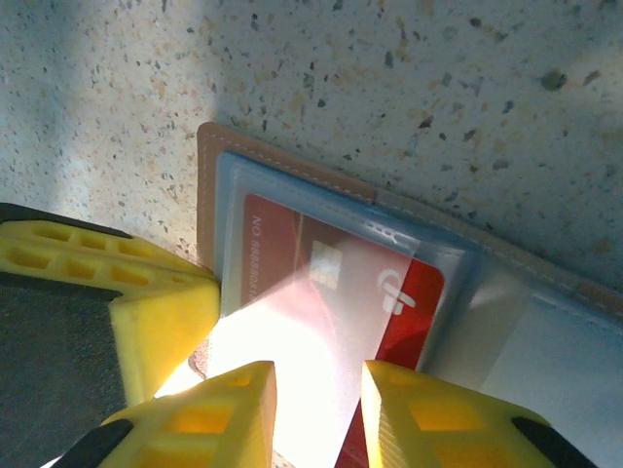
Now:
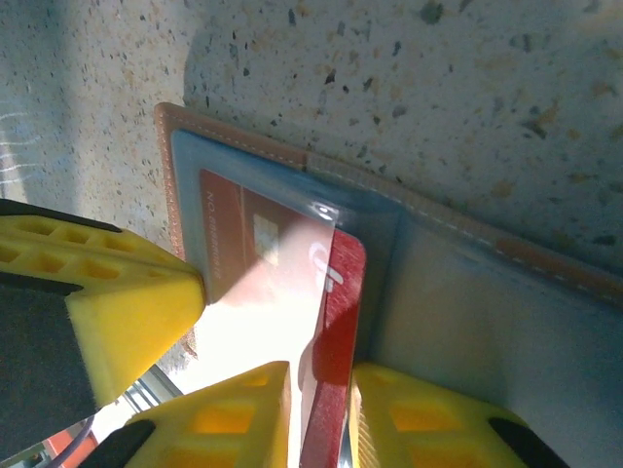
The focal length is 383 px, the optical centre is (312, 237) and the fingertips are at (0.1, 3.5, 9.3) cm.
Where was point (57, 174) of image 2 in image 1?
[32, 175]
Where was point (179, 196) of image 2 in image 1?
[215, 216]
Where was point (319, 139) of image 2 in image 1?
[402, 179]
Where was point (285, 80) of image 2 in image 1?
[370, 118]
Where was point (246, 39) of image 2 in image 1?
[327, 72]
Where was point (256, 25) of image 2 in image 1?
[342, 61]
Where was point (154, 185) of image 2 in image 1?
[174, 201]
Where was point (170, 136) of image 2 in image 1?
[216, 158]
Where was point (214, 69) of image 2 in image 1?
[280, 95]
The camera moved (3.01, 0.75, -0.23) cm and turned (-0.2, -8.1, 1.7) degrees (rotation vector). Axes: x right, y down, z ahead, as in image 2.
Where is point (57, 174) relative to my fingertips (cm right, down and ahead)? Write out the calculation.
Match in image 1: (32, 175)
Lens distortion: small
Corrected for the turn = (32, 175) rotated by (0.2, 8.1, -1.7) degrees = (106, 186)
Parallax in x = 106 - 57 = 49 px
Pixels from centre = 106 - 312 = -206 px
Depth = (focal length · move right - pixels from centre · move ahead) / parallax = (383 · 3.01 - (-206) · (-0.23)) / 49 = (1152.83 - 47.38) / 49 = 1105.45 / 49 = 22.6 cm
Right of the camera ≈ -15.2 cm
Down from the camera ≈ -3.8 cm
From the fingertips = (right, down, depth) - fingertips = (-15.2, -3.8, 22.6) - (0.1, 3.5, 9.3) = (-15.3, -7.3, 13.3) cm
Between the fingers? no
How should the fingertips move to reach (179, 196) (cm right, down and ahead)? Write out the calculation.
Match in image 1: (215, 216)
Lens distortion: small
Corrected for the turn = (215, 216) rotated by (0.2, 8.1, -1.7) degrees = (270, 217)
Parallax in x = 270 - 179 = 91 px
Pixels from centre = 270 - 312 = -42 px
Depth = (focal length · move right - pixels from centre · move ahead) / parallax = (383 · 3.01 - (-42) · (-0.23)) / 91 = (1152.83 - 9.66) / 91 = 1143.17 / 91 = 12.6 cm
Right of the camera = (x - centre x) · depth / focal length = (179 - 312) · 12.6 / 383 = -4.4 cm
Down from the camera = (y - centre y) · depth / focal length = (196 - 237) · 12.6 / 383 = -1.3 cm
From the fingertips = (right, down, depth) - fingertips = (-4.4, -1.3, 12.6) - (0.1, 3.5, 9.3) = (-4.5, -4.8, 3.3) cm
Between the fingers? no
